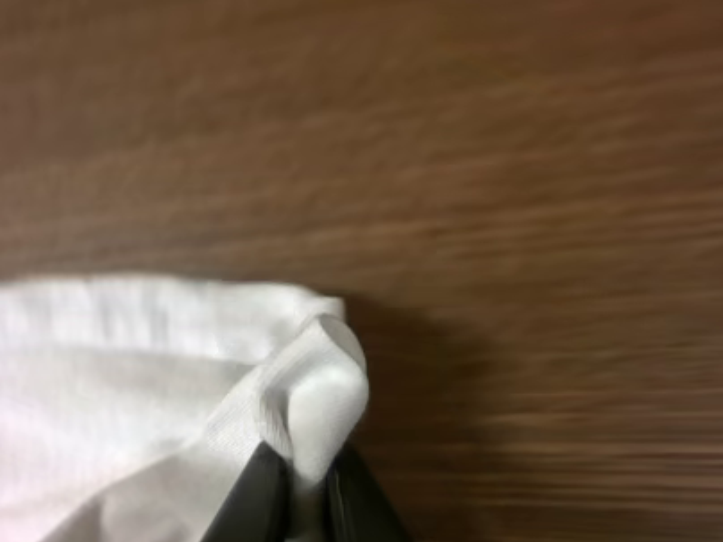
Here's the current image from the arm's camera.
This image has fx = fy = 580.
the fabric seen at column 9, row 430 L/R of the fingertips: left
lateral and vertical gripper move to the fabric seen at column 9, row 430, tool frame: left by 73 mm; down by 23 mm
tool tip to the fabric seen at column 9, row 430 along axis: 34 mm
